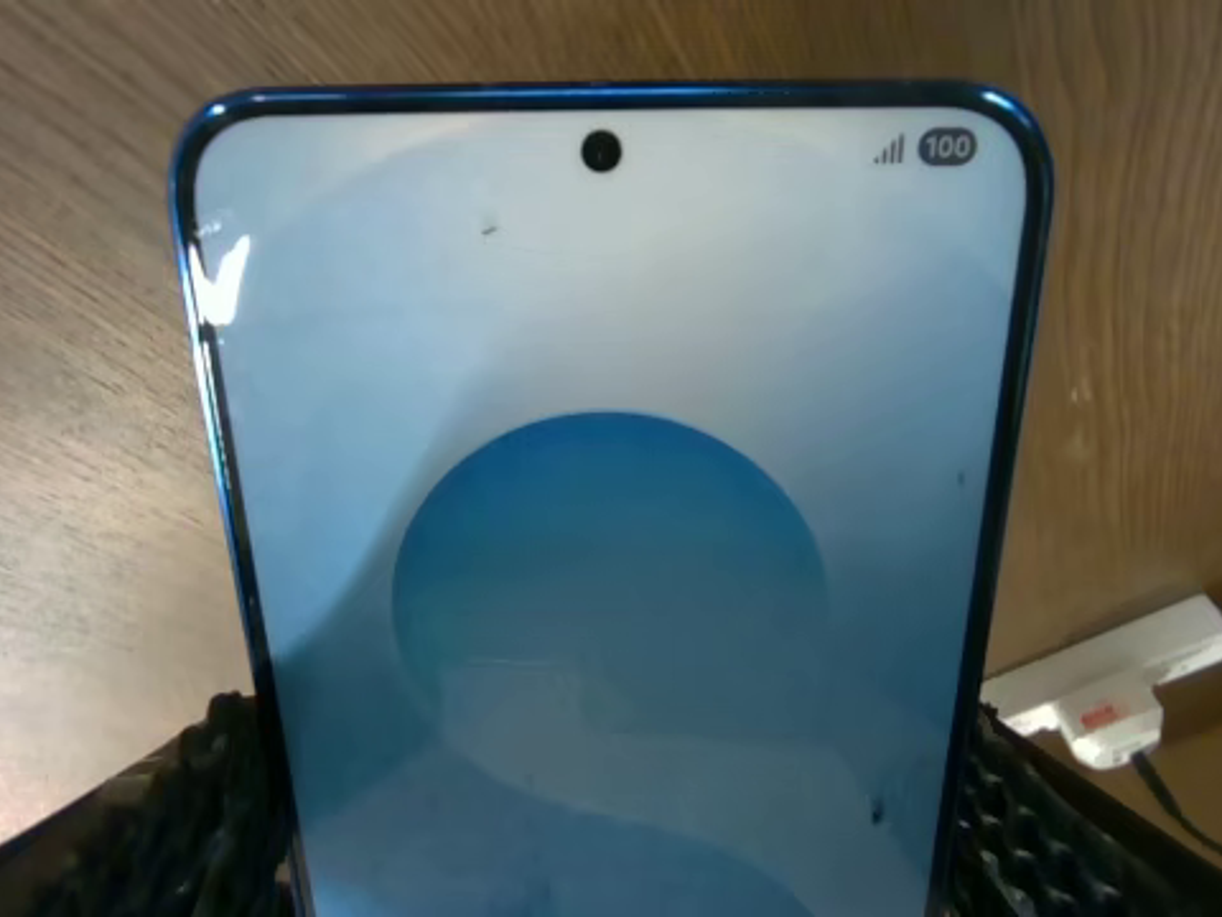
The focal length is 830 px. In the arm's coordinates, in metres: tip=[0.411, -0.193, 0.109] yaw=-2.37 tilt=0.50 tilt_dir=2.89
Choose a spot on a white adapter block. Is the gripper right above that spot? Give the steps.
White adapter block: pixel (1080, 691)
Spot straight below the gripper: (624, 752)
Gap right in the picture ≈ 0.282 m
Gap up in the picture ≈ -0.333 m (measured parallel to the ground, though from here the point appears above the landing spot)
Picture right, in the arm's axes = (cos(yaw), sin(yaw)) = (cos(-2.37), sin(-2.37)) = (-0.717, -0.697)
Picture up, in the arm's axes = (-sin(yaw), cos(yaw)) = (0.697, -0.717)
Move = gap right × picture right + gap up × picture up = 0.282 × (-0.717, -0.697) + (-0.333) × (0.697, -0.717) = (-0.434, 0.042) m
New position = tip + move = (0.411, -0.193) + (-0.434, 0.042) = (-0.023, -0.151) m
Distance to move = √((-0.434)² + 0.042²) = 0.436 m
Lined up (within 0.02 m)? 0.436 ≥ 0.02, so no
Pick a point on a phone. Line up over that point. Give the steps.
Phone: pixel (612, 322)
Spot straight below the gripper: (624, 752)
Gap right in the picture ≈ 0.004 m
Gap up in the picture ≈ 0.047 m
Picture right, in the arm's axes = (cos(yaw), sin(yaw)) = (cos(-2.37), sin(-2.37)) = (-0.717, -0.697)
Picture up, in the arm's axes = (-sin(yaw), cos(yaw)) = (0.697, -0.717)
Move = gap right × picture right + gap up × picture up = 0.004 × (-0.717, -0.697) + 0.047 × (0.697, -0.717) = (0.030, -0.036) m
New position = tip + move = (0.411, -0.193) + (0.030, -0.036) = (0.441, -0.229) m
Distance to move = √(0.030² + (-0.036)²) = 0.047 m
Already lined up (within 0.02 m)? 0.047 ≥ 0.02, so no
